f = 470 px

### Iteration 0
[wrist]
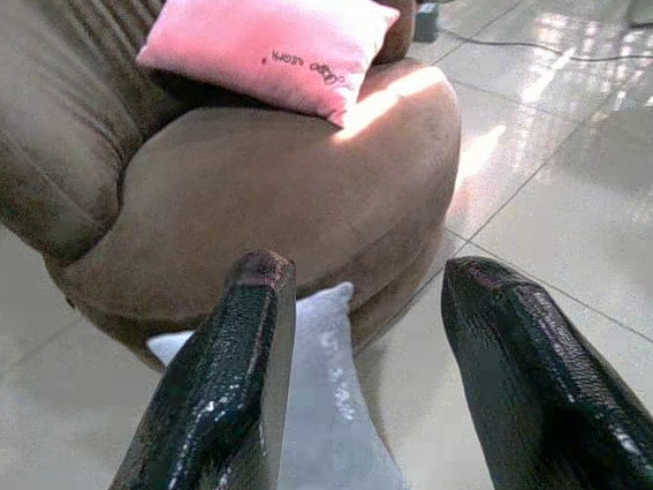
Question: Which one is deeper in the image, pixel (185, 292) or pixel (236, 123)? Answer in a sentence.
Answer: Given pixel (236, 123) and pixel (185, 292), the farther one from the lens is pixel (236, 123).

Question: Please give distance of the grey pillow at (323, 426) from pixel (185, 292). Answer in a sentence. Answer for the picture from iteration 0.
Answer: The real-world distance between the grey pillow at (323, 426) and pixel (185, 292) is approximately 24.6 cm.

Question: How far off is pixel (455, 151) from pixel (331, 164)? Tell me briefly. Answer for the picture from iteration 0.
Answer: The Euclidean distance from pixel (331, 164) to pixel (455, 151) measures 23.2 cm.


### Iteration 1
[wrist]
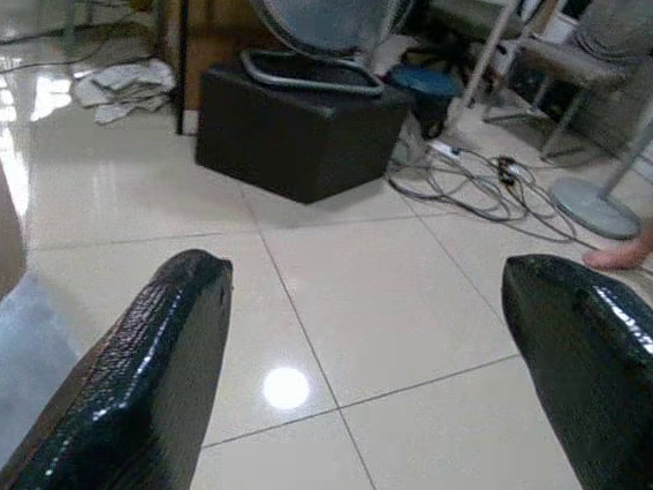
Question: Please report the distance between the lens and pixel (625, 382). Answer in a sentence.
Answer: As far as I can tell, pixel (625, 382) is 6.4 cm from the camera.

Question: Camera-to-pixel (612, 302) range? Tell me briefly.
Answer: The z-distance from the camera to pixel (612, 302) is 7.2 cm.

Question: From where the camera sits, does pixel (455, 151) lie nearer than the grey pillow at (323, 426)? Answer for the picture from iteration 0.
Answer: nope

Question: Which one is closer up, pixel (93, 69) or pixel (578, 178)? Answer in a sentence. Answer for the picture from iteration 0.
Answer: Between pixel (93, 69) and pixel (578, 178), the lens is nearest to pixel (93, 69).

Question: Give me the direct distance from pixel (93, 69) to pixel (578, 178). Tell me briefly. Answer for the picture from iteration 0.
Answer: The distance from pixel (93, 69) to pixel (578, 178) is 102.5 cm.

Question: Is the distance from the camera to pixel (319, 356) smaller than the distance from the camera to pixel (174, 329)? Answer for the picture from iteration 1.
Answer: nope

